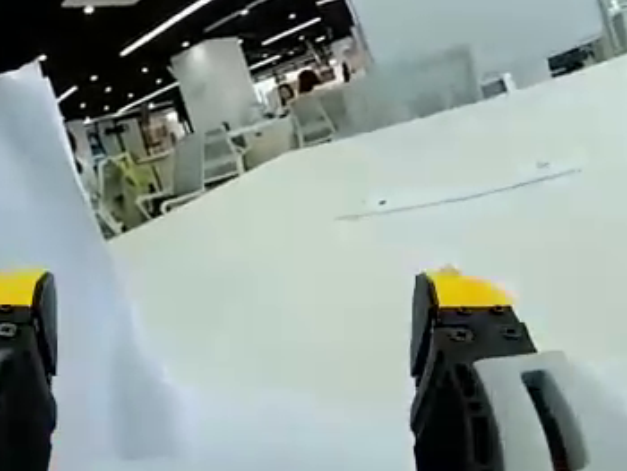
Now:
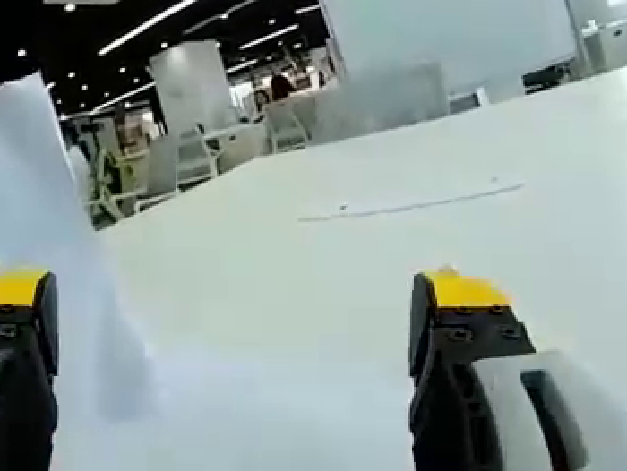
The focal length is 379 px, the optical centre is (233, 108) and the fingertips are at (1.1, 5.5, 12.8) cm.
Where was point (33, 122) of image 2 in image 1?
[32, 116]
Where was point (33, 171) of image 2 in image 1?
[35, 170]
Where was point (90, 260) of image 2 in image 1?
[97, 268]
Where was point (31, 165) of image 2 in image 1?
[33, 164]
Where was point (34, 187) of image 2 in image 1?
[37, 187]
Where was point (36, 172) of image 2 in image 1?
[39, 171]
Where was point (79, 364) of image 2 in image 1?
[87, 387]
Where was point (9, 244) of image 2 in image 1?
[11, 251]
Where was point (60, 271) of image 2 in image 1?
[59, 274]
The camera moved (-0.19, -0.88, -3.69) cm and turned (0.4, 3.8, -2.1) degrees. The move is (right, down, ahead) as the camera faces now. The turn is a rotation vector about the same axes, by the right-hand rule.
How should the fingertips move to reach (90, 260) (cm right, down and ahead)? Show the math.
Match in image 1: (97, 268)
Lens distortion: too large to triangulate
Depth: about 26.6 cm
Right of the camera: about -11.3 cm
Down from the camera: about 12.0 cm
Offset = (right, down, depth) - fingertips = (-11.3, 12.0, 26.6) - (1.1, 5.5, 12.8) = (-12.4, 6.5, 13.8) cm
If I closed now, would that point be between the fingertips? no
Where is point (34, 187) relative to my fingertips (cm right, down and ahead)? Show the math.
Match in image 1: (37, 187)
Lens distortion: large, but it has little effect on this depth
Without the rotation = (37, 187) rotated by (-0.4, -3.8, 2.1) degrees = (1, 185)
Disparity in x = 1 - 34 = -33 px
Pixels from centre = 1 - 233 = -232 px
Depth = (focal length * move right - pixels from centre * move ahead) / disparity = (379 * (-0.19) - (-232) * (-3.69)) / (-33) = (-72.01 - 856.08) / (-33) = -928.09 / (-33) = 28.1 cm
Right of the camera: about -16.7 cm
Down from the camera: about 6.6 cm
Offset = (right, down, depth) - fingertips = (-16.7, 6.6, 28.1) - (1.1, 5.5, 12.8) = (-17.8, 1.1, 15.3) cm
If I closed now, would that point be between the fingertips? no
